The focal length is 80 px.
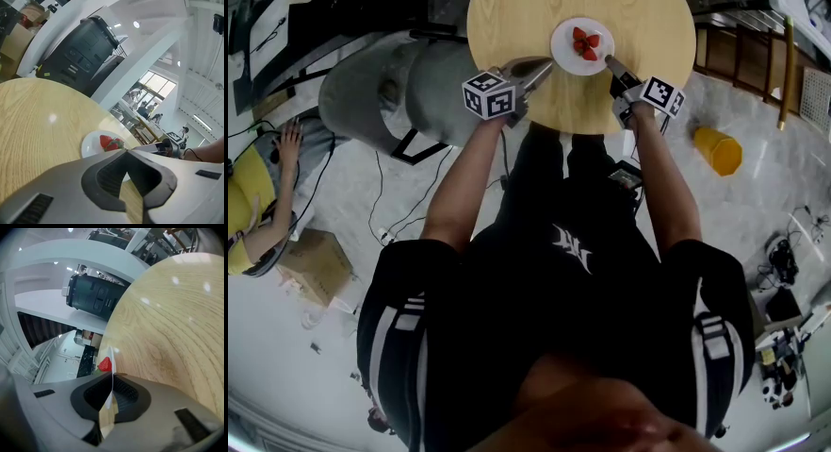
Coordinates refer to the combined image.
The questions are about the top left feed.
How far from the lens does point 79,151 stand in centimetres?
14.9

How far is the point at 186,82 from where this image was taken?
184.8cm

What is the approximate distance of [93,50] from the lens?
73.0 cm

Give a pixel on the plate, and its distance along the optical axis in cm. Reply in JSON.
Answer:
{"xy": [92, 144], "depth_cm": 19.0}

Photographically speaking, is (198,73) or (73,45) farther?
(198,73)

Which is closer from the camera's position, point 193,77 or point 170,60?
point 193,77

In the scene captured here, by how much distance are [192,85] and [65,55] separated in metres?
3.267

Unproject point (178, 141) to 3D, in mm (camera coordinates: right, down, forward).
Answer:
(201, 97, 184)

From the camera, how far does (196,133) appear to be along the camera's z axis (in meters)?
2.874

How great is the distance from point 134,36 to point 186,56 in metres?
4.927

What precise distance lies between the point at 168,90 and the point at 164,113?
1510mm

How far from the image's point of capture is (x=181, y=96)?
8.292 feet

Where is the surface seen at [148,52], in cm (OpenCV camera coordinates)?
(36.6, -64.7, 65.1)

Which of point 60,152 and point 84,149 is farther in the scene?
point 84,149

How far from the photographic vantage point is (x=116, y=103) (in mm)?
943

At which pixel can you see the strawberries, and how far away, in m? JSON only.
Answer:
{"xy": [111, 143], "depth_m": 0.202}

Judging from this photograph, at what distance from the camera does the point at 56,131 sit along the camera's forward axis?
14.8 centimetres

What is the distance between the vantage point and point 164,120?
4002 millimetres

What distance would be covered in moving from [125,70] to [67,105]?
0.710 meters
